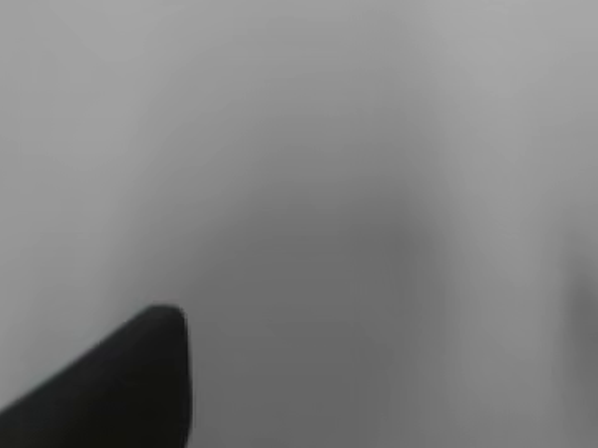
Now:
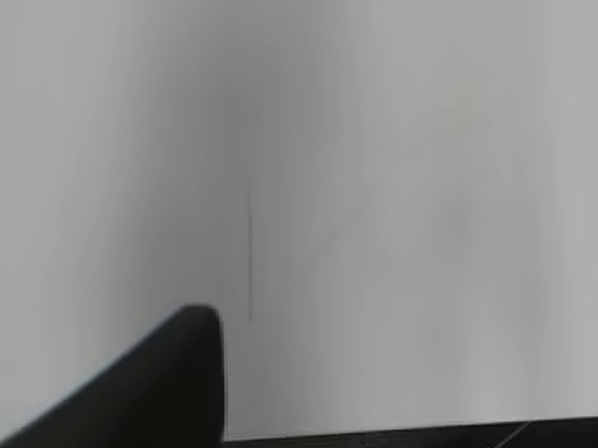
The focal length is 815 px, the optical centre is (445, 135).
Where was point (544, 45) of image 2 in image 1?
out of view
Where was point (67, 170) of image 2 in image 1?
out of view
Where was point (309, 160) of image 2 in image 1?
out of view
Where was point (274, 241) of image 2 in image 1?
out of view
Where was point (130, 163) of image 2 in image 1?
out of view
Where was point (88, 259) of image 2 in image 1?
out of view
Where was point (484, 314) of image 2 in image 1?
out of view
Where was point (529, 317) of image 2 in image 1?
out of view
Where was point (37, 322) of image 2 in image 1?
out of view
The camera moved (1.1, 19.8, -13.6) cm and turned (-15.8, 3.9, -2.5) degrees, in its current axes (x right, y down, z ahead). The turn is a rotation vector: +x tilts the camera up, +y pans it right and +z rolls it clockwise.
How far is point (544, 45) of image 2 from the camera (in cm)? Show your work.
In image 1: out of view, so can't triangulate
Depth ≈ 30.1 cm
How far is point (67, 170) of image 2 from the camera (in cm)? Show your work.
In image 1: out of view, so can't triangulate
Depth ≈ 28.6 cm
